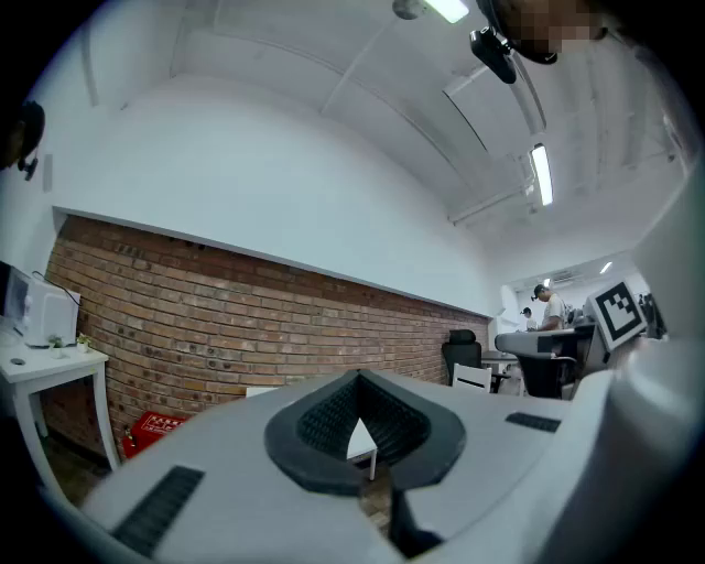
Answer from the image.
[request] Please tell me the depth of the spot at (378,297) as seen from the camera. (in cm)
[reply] 128.7 cm
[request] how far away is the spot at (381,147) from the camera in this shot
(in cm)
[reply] 167.5 cm
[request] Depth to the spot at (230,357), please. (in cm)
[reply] 67.5 cm
